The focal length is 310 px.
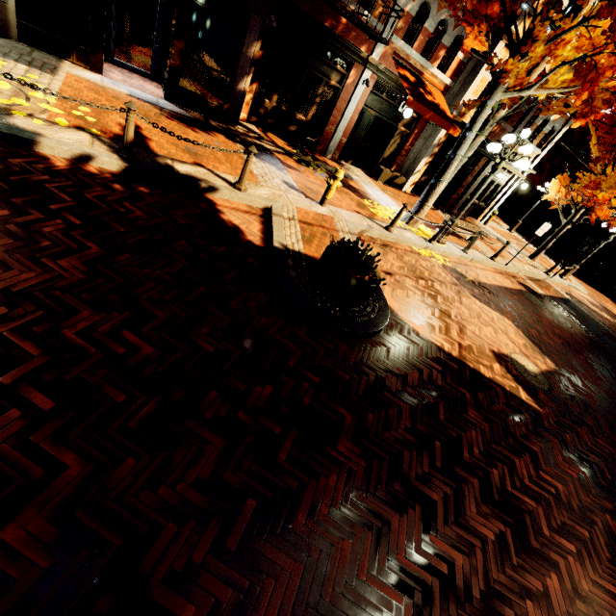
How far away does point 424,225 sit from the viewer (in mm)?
11414

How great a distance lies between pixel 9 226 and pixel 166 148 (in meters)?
3.76

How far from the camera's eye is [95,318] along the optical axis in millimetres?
2992

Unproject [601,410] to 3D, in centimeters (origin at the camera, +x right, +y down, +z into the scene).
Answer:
(640, 224, 673)

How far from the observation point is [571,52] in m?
6.74

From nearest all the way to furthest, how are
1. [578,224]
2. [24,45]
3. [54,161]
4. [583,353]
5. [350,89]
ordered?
[54,161] → [24,45] → [583,353] → [350,89] → [578,224]

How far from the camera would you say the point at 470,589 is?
2.71 metres

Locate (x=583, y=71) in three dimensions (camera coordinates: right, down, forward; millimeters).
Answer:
(5690, -4876, 6355)

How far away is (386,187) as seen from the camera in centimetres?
1341

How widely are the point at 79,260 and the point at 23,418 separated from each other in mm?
1857

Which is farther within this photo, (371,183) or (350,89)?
(371,183)

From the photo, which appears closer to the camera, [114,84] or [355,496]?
[355,496]

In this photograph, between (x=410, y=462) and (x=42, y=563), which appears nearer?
(x=42, y=563)

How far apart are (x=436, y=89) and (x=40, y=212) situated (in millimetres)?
13908

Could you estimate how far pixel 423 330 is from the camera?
18.9 ft

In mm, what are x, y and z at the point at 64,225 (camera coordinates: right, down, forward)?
(-2910, -982, 3674)

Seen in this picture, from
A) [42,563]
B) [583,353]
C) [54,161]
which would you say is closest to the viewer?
[42,563]

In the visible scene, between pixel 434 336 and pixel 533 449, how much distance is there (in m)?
2.22

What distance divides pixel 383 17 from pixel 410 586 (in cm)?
1373

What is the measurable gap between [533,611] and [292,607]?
241cm

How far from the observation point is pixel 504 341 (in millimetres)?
7141

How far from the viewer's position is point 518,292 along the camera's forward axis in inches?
431

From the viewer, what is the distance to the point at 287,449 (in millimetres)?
2896
